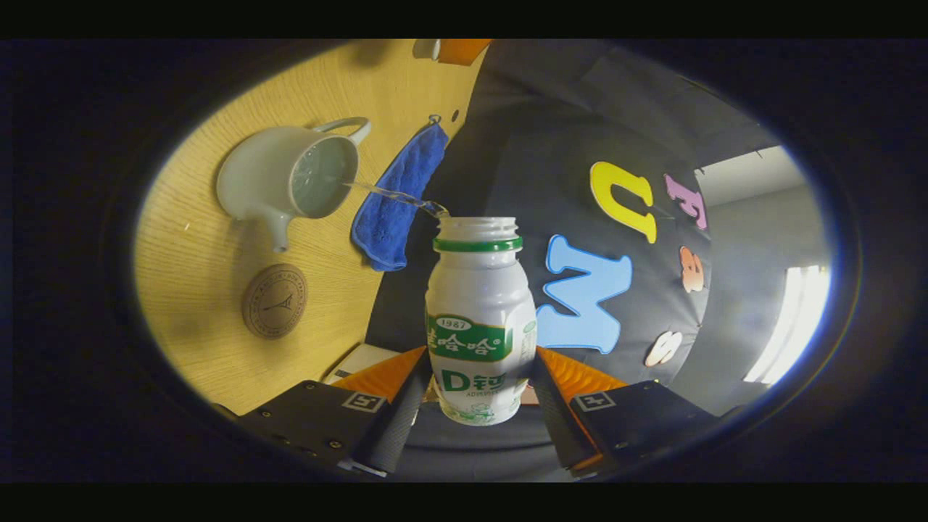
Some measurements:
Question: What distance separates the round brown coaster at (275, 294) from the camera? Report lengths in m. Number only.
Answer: 0.191

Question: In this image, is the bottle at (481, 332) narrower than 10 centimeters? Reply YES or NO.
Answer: YES

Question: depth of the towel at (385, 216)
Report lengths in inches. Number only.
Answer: 14.2

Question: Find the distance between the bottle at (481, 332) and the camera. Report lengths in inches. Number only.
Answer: 4.0

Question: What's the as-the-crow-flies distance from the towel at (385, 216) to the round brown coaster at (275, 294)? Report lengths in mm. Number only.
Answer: 230

